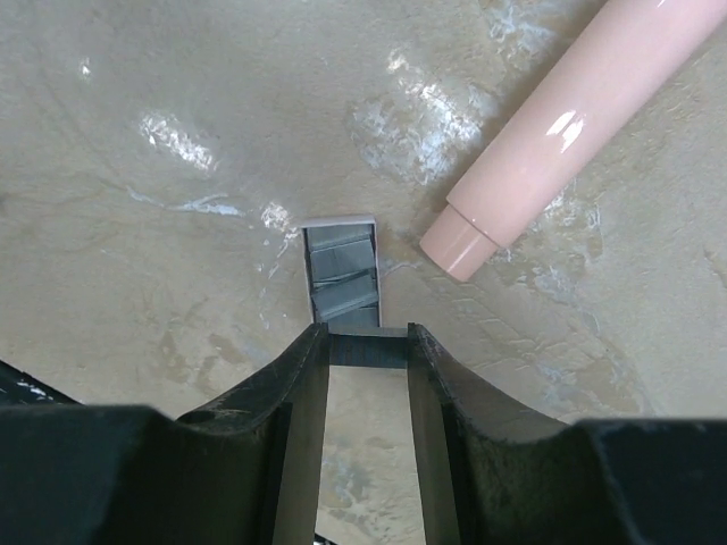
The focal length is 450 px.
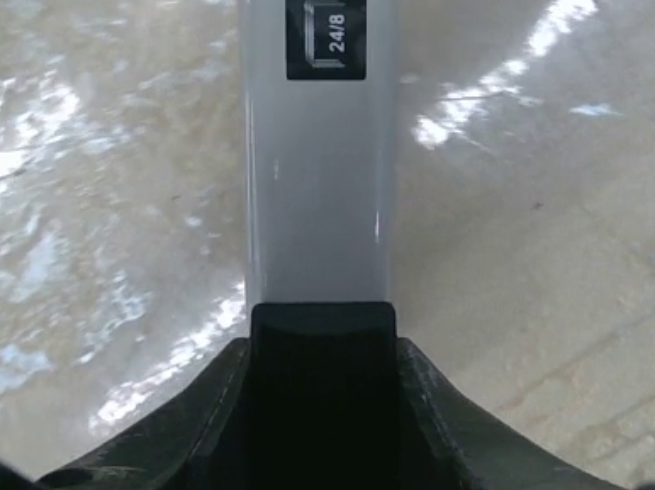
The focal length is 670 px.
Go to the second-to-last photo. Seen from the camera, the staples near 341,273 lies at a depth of 18.7 cm.
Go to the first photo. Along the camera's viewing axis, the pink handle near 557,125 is 15.3 cm out.
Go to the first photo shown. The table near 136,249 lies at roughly 18.8 cm from the camera.
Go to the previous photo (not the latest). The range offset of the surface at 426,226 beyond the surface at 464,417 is 11.9 cm.
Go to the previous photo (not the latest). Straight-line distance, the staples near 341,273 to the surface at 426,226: 4.1 cm.
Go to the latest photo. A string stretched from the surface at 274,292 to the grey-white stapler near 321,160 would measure 2.6 cm.
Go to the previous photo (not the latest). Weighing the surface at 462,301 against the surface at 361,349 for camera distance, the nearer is the surface at 361,349.
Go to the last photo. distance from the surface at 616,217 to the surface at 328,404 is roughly 9.2 cm
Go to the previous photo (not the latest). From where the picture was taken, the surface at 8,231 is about 18.4 cm away.
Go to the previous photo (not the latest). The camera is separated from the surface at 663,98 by 17.7 cm.
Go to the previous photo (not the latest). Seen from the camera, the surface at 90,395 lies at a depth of 21.0 cm.
